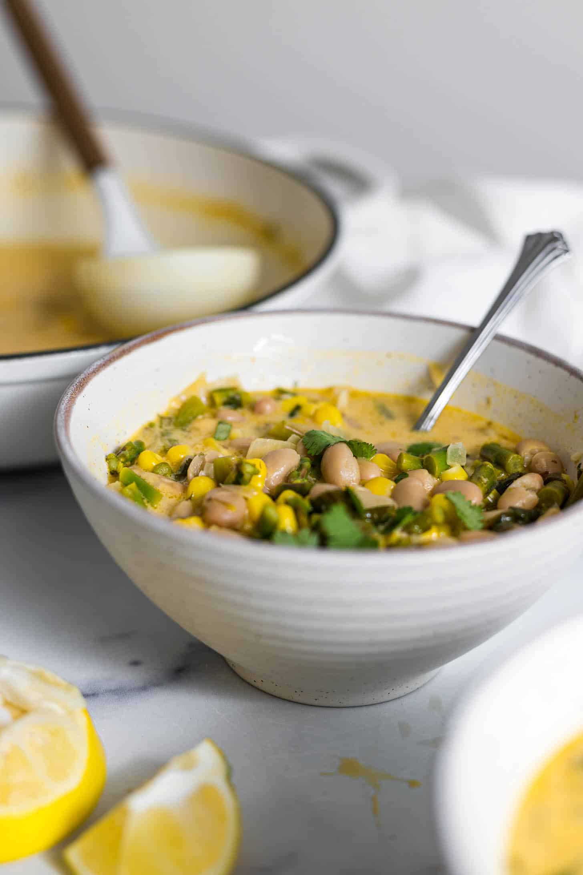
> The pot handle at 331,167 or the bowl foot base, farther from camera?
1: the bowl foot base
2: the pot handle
2
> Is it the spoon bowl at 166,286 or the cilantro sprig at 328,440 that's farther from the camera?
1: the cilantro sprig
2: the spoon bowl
2
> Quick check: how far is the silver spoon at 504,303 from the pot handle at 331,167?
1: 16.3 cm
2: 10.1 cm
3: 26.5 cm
3
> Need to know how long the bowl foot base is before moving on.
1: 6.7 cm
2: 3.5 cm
1
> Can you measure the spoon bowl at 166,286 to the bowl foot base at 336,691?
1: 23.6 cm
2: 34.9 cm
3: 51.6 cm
1
